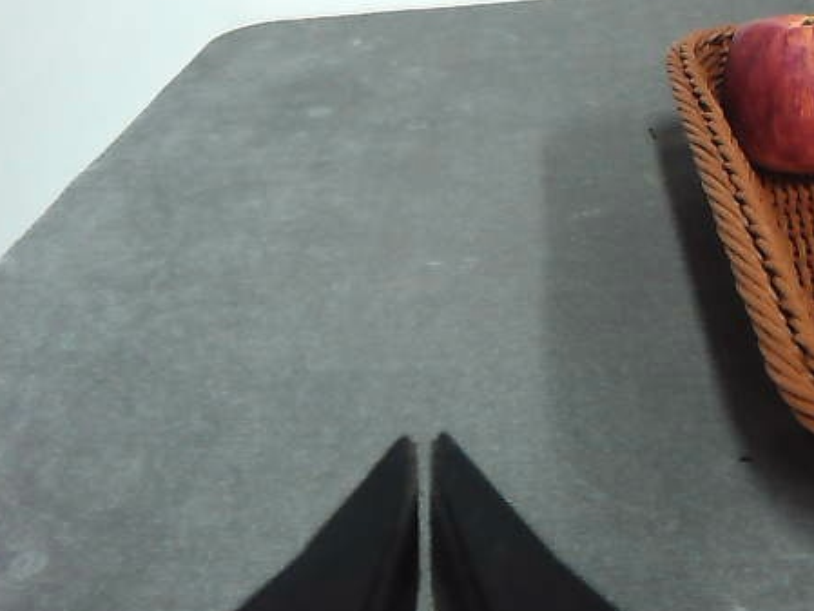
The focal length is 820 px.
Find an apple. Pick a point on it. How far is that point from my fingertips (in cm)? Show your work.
Where the fingertips would meet: pixel (431, 460), depth ~ 12.3 cm
Apple: pixel (807, 78), depth ~ 34.4 cm
Forward = object depth - fingertip depth = 34.4 - 12.3 = 22.1 cm
Right of the fingertips ~ 15.8 cm
Down from the fingertips ~ -10.6 cm
Straight-line distance = sqrt(forward**2 + right**2 + down**2) = sqrt(22.1**2 + 15.8**2 + (-10.6)**2) = 29.2 cm
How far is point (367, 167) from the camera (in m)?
0.465
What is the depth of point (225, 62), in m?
0.687
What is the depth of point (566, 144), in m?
0.464
